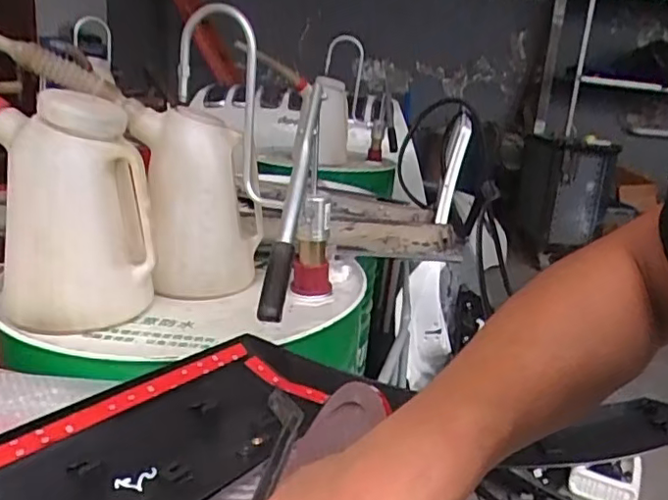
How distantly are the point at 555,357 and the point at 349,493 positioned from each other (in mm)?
131

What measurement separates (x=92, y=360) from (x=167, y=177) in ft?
0.90

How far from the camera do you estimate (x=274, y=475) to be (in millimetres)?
543

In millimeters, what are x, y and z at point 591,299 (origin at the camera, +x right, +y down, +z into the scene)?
(147, 28, 342)

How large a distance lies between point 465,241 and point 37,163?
164.2 centimetres

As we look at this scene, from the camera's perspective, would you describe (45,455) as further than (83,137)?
No

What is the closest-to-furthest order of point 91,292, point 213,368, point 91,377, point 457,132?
point 213,368
point 91,377
point 91,292
point 457,132

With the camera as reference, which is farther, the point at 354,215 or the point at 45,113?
the point at 354,215

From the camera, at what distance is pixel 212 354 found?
2.194 ft

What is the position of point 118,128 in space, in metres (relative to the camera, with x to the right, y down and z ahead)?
(-0.293, -0.165, 0.825)

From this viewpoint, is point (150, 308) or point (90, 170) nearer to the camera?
point (90, 170)

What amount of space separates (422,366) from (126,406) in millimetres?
1493

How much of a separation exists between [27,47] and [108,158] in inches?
8.58

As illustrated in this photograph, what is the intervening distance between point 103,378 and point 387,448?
0.55m

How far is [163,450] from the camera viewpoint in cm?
54.9

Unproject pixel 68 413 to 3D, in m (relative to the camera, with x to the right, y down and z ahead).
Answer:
(-0.240, 0.147, 0.550)

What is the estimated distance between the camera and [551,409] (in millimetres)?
321

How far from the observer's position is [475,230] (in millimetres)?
2155

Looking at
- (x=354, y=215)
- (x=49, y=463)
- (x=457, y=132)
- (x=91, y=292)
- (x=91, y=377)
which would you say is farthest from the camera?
(x=457, y=132)

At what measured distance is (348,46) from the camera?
2667 millimetres

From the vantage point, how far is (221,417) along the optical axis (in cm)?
61.0

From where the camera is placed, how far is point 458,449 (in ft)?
0.89

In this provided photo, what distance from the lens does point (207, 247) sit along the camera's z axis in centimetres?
93.1
